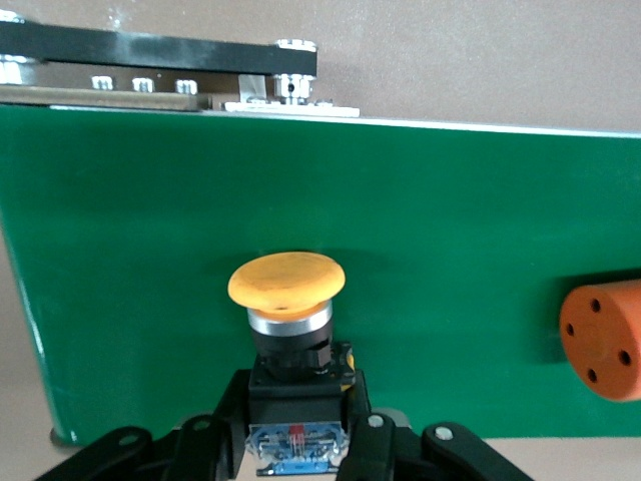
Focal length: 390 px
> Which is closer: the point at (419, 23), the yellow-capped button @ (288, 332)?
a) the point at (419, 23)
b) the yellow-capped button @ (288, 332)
b) the yellow-capped button @ (288, 332)
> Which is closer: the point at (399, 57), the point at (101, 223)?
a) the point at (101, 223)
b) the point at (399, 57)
a) the point at (101, 223)
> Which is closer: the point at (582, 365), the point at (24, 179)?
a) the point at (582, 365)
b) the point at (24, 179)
b) the point at (24, 179)
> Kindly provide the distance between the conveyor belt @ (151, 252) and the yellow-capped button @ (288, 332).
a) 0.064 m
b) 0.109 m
a) 0.064 m
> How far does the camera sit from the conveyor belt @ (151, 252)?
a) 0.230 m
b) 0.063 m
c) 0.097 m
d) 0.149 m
d) 0.149 m
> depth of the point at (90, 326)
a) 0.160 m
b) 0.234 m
a) 0.160 m
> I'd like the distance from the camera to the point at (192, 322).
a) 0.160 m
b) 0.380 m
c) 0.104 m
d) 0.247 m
a) 0.160 m
